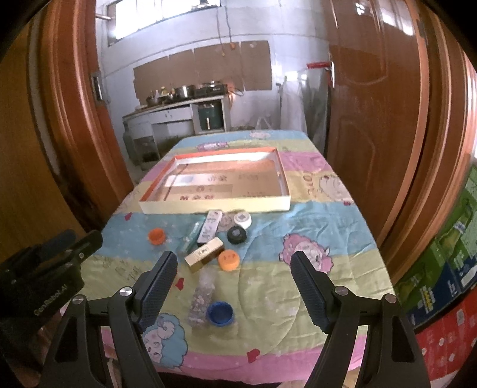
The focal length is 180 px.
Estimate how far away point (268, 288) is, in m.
0.214
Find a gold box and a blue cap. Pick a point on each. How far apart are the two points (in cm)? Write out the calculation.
Gold box: pixel (204, 254), depth ≈ 25.0 cm
Blue cap: pixel (220, 312), depth ≈ 18.8 cm
Difference in the image plane ≈ 6.1 cm
Depth difference = 25.0 - 18.8 = 6.2 cm
Distance = √(difference in the image plane² + depth difference²) = √(6.1² + 6.2²) = 8.7 cm
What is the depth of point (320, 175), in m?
0.415
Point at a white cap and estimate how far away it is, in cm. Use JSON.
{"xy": [242, 219], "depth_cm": 30.4}
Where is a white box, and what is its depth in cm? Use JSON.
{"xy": [210, 226], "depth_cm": 30.2}
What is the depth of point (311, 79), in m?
1.470
